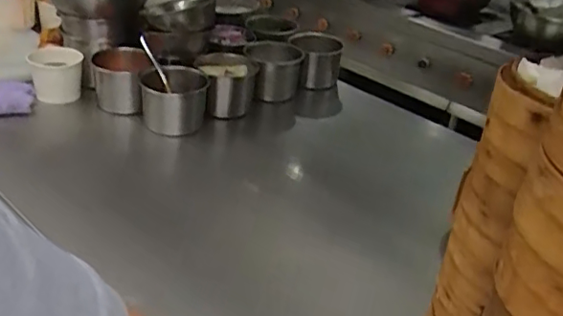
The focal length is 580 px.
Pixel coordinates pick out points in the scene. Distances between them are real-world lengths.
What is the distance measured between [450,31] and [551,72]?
1547 millimetres

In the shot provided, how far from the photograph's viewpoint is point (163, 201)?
931mm

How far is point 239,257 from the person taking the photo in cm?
86.2

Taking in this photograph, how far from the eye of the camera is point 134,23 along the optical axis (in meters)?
1.050

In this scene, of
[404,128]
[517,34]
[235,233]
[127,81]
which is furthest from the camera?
[517,34]

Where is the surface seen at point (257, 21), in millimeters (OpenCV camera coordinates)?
(-53, -295, 1252)

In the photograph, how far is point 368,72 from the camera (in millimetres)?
2212

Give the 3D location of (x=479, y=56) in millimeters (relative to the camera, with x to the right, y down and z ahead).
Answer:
(622, -321, 1820)

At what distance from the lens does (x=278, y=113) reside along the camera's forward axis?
1126mm

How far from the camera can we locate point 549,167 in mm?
339

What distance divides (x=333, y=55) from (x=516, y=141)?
2.410 feet

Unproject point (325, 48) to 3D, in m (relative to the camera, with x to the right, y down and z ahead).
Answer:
(0.087, -0.219, 1.154)

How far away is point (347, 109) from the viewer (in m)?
1.235

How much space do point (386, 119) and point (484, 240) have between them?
694 mm

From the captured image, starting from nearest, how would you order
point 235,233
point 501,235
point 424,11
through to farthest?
point 501,235 → point 235,233 → point 424,11

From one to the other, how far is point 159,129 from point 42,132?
0.206 m

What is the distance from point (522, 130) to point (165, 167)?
0.661 meters

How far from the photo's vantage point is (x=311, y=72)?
1152 millimetres

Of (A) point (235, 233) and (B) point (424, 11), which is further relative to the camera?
(B) point (424, 11)

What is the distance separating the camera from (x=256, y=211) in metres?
0.883

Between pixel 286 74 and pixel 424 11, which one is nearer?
pixel 286 74

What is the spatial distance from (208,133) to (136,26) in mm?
237

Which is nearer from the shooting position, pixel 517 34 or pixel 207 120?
pixel 207 120
